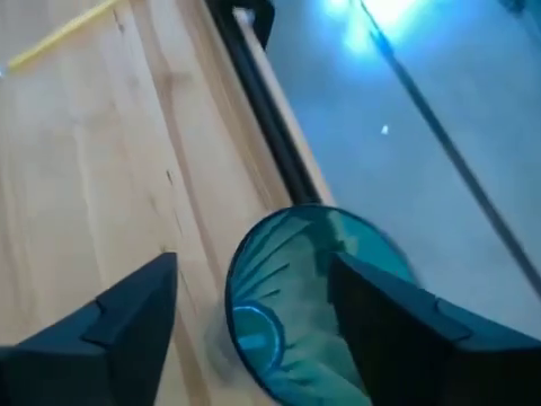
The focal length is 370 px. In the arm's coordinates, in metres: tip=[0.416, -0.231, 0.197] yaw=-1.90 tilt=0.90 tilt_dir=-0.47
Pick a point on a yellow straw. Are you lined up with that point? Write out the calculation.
Yellow straw: pixel (78, 21)
Going straight down, the gripper lands at: (195, 357)
Gap right in the image ≈ -0.148 m
Gap up in the image ≈ 0.339 m
Image right, in the arm's axes = (cos(yaw), sin(yaw)) = (cos(-1.90), sin(-1.90)) = (-0.323, -0.946)
Image up, in the arm's axes = (-sin(yaw), cos(yaw)) = (0.946, -0.323)
Move = gap right * image right + gap up * image up = -0.148 * (-0.323, -0.946) + 0.339 * (0.946, -0.323) = (0.368, 0.031) m
Goal = tip + move = (0.416, -0.231) + (0.368, 0.031) = (0.784, -0.200) m
Distance to move = sqrt(0.368^2 + 0.031^2) = 0.369 m
Lined up (within 0.02 m)? 0.369 >= 0.02, so no
